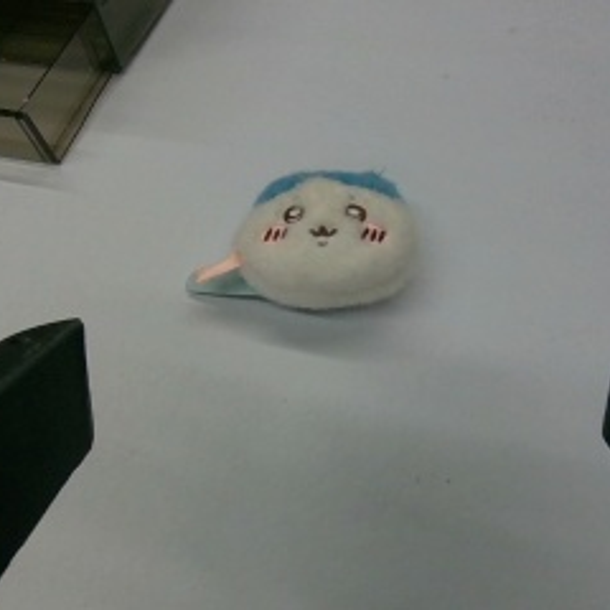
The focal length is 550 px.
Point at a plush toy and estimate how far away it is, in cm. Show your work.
Pixel: (329, 255)
Endpoints: (235, 241), (418, 241)
Span in the image = 418 - 235 = 183 px
Actual span ~ 6.2 cm
Depth = focal length * actual span / span in the image = 550 * 6.2 / 183 = 18.6 cm
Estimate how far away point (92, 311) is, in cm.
21.3
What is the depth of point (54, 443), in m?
0.079
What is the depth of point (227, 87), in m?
0.278
